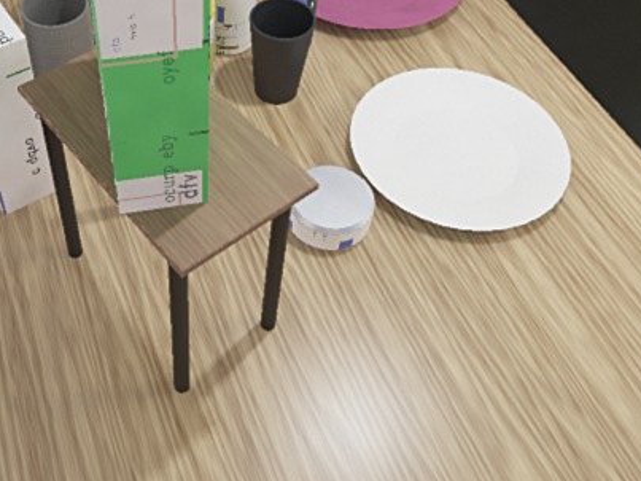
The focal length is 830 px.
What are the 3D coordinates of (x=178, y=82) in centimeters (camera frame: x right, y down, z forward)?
(-8.2, -9.2, 47.4)

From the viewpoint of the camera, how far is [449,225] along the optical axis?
0.839 metres

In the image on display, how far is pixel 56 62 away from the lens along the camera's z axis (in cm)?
85.8

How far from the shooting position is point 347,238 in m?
0.813

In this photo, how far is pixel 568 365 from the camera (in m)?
0.789

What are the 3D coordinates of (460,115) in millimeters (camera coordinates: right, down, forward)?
(155, -141, 950)

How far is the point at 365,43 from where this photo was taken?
39.80 inches

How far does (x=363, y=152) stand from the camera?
886 millimetres

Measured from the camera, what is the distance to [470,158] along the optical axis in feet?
3.000

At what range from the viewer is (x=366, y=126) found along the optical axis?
2.987 ft

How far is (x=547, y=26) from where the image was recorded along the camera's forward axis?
6.698 feet

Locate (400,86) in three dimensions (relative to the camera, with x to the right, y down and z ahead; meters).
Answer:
(0.090, -0.174, 0.951)
